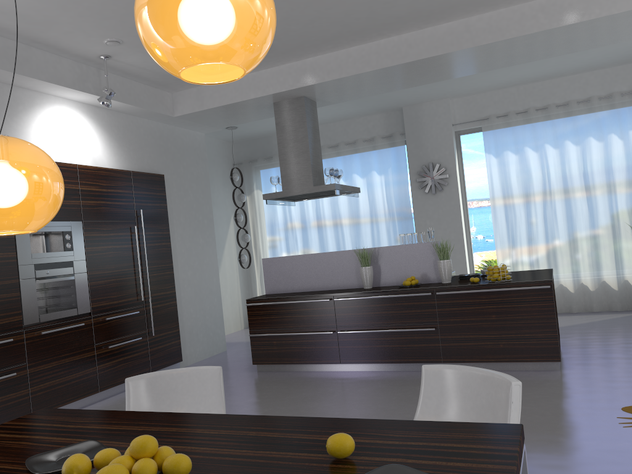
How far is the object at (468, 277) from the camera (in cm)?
603.2
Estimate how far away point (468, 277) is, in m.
6.023
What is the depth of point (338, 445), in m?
1.517
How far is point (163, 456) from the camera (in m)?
1.557
